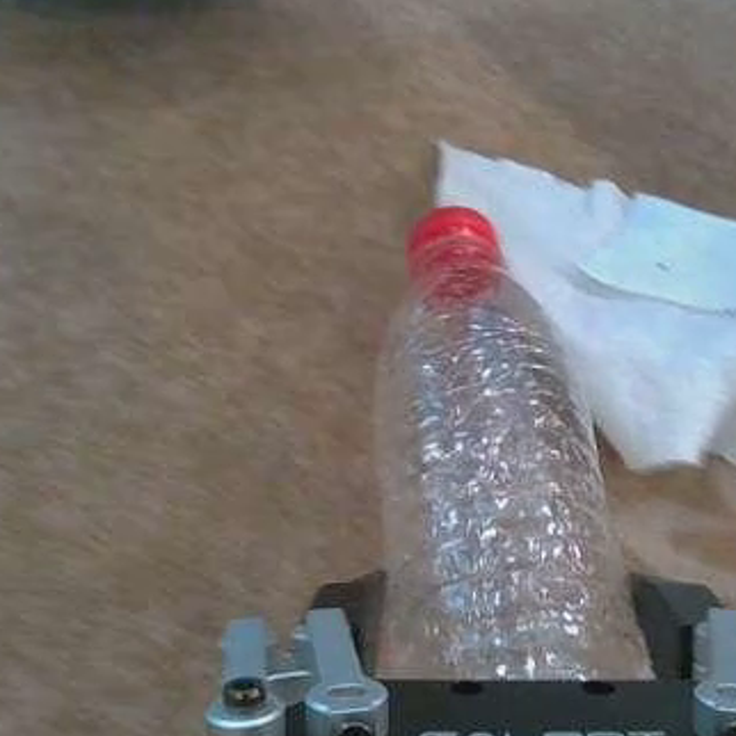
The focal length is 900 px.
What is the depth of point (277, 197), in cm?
35.4
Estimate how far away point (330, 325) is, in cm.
31.6
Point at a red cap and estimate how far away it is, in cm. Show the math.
Location: (444, 225)
Endpoints: (407, 244), (495, 232)
Size in the image = √((495 − 407)² + (244 − 232)²) = 89 px
Physical size ≈ 3.0 cm
Depth = focal length × physical size ÷ size in the image = 900 × 3.0 ÷ 89 = 30.3 cm
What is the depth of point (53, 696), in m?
0.21
